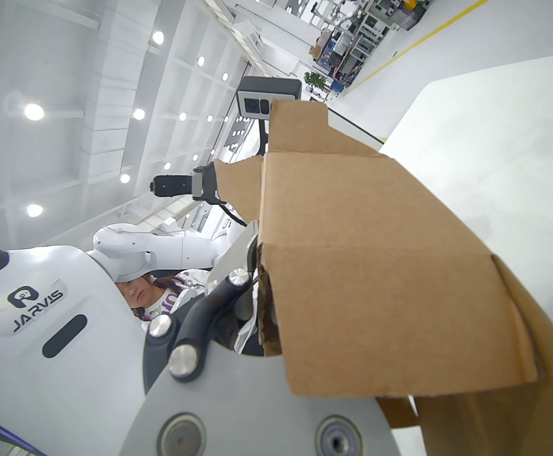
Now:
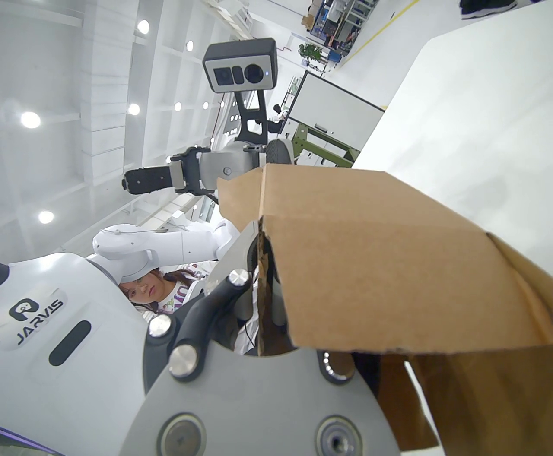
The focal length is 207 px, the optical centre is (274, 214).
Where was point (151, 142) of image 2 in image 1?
[151, 147]
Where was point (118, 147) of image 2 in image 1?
[117, 149]
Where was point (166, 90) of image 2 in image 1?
[173, 99]
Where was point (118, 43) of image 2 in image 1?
[131, 49]
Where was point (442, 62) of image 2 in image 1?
[439, 104]
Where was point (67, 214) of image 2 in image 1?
[56, 210]
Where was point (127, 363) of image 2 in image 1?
[118, 363]
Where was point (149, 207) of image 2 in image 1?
[141, 211]
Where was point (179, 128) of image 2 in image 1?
[181, 137]
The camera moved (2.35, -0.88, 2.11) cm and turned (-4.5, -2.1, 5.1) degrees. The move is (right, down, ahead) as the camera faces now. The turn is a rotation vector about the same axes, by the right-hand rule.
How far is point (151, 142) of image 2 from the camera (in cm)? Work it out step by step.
In image 1: (151, 147)
Lens distortion: small
Corrected for the turn = (151, 147) rotated by (4.5, 2.1, -5.1) degrees = (152, 141)
Shift in x = 152 - 151 = 1 px, too small to triangulate
Estimated depth ≈ 451.1 cm
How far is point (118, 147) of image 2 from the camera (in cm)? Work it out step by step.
In image 1: (117, 149)
Lens distortion: too large to triangulate
Estimated depth ≈ 399.6 cm
